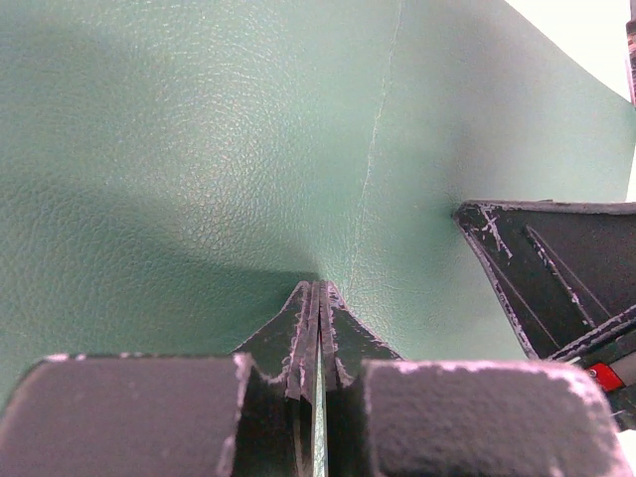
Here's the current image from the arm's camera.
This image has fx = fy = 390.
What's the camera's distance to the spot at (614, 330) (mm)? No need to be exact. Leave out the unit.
120
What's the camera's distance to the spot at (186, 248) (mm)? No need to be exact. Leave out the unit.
123
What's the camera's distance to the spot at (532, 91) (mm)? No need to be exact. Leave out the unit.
213
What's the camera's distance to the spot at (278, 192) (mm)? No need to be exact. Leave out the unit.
139
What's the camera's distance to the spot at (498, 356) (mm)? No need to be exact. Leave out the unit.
214
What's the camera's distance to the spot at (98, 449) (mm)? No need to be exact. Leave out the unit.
29
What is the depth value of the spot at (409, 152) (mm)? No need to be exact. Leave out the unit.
170
